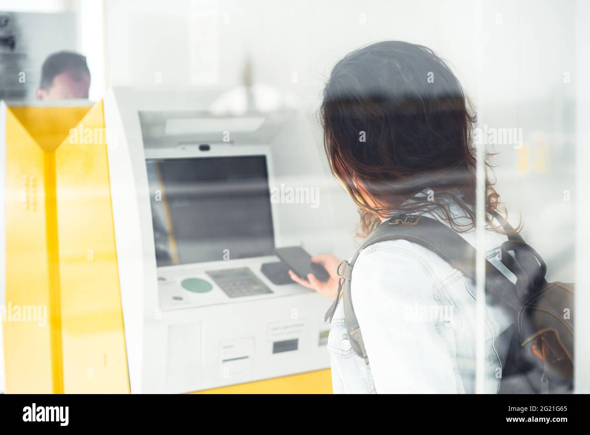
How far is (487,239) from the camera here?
140cm

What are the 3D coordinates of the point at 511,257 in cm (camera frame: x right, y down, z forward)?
(63, 12, 139)

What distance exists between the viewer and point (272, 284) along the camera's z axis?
5.48 ft

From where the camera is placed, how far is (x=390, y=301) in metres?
1.18

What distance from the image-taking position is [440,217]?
51.8 inches

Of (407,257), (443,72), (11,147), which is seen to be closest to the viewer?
(407,257)

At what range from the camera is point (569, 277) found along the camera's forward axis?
1.62 meters

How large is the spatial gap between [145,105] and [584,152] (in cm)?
149

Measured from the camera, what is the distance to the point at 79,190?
1.74m

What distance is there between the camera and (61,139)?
1.91 meters

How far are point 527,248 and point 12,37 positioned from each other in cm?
179

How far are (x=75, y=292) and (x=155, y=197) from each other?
1.59 feet

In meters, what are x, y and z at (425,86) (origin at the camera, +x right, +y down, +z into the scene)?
(0.37, -0.37, 1.36)

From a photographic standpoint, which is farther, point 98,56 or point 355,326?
point 98,56

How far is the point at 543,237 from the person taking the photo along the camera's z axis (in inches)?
63.9

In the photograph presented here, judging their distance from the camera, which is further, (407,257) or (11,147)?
(11,147)

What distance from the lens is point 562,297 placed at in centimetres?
139

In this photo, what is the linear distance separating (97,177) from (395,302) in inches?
42.6

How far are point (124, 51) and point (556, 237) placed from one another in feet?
5.37

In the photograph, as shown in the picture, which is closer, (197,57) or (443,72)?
(443,72)

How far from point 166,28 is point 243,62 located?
30cm

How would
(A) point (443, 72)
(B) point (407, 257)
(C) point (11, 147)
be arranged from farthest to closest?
(C) point (11, 147)
(A) point (443, 72)
(B) point (407, 257)

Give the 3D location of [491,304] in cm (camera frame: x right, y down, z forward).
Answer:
(55, 25, 134)
